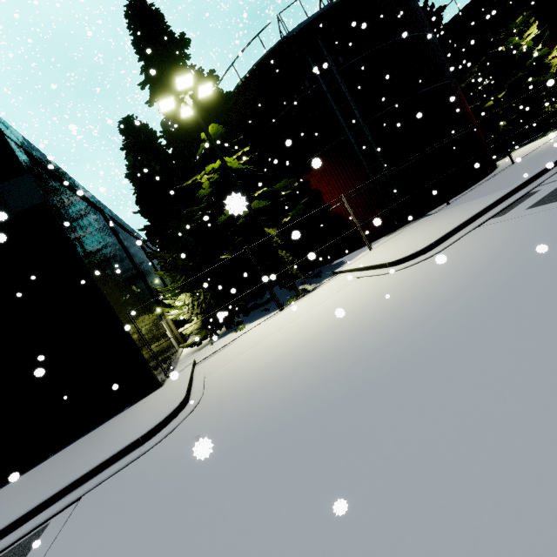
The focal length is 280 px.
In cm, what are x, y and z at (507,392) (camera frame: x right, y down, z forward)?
(225, 111, 273)

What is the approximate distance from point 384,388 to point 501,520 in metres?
1.91

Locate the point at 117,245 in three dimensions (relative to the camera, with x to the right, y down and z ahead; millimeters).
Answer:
(-9837, -1989, 16969)

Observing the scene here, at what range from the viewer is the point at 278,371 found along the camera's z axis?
20.7 feet

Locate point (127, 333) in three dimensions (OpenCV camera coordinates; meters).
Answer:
(-5.28, 1.93, 9.73)

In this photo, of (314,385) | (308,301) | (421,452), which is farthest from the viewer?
(308,301)

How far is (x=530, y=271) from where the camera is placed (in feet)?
14.9

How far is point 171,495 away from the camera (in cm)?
410

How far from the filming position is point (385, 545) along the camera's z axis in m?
2.10

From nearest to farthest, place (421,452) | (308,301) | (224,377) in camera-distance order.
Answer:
(421,452) → (224,377) → (308,301)

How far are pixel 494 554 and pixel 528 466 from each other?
2.28 ft

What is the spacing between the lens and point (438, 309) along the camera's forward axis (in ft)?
16.5

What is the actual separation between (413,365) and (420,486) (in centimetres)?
179

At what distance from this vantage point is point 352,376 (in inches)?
177

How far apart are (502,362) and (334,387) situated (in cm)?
224

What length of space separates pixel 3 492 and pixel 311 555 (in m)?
10.9

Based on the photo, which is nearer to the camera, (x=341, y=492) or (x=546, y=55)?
(x=341, y=492)

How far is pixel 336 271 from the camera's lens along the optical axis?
42.5 ft

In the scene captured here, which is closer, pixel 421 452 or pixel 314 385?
pixel 421 452

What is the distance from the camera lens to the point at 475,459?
232 cm

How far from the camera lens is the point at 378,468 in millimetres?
2715

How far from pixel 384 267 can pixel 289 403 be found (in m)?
6.42

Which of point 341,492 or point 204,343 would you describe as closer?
point 341,492
